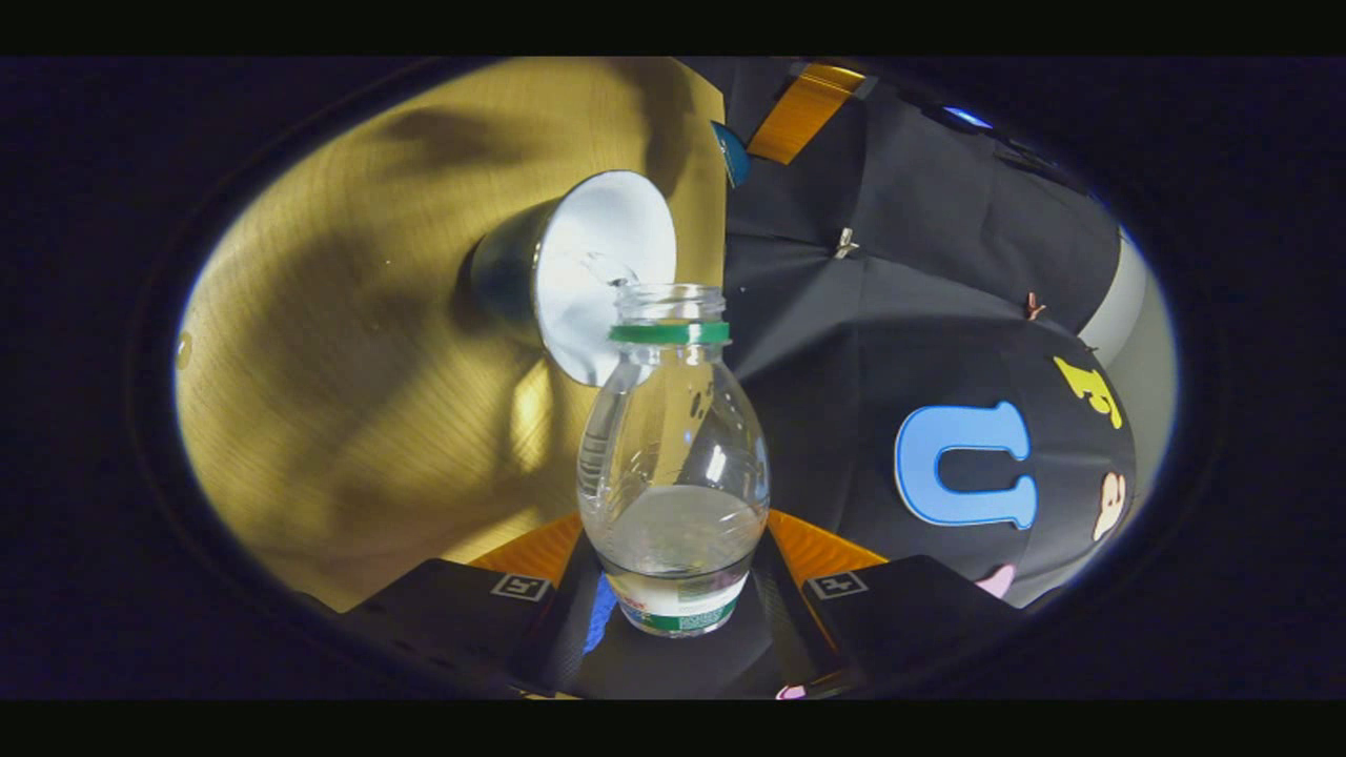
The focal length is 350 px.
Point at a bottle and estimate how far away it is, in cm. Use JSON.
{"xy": [675, 476], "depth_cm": 9.4}
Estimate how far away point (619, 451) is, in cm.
9.5
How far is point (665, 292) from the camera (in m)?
0.088
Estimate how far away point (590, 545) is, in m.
0.113
